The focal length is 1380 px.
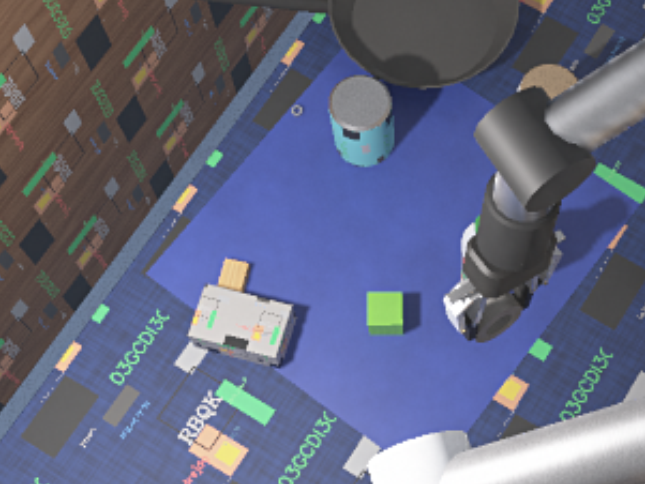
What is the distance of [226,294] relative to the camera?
162.3 cm

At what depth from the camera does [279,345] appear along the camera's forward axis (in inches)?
62.86

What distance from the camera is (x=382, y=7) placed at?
5.880ft

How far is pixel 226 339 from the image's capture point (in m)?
1.60

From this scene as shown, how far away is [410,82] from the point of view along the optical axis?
1.75m
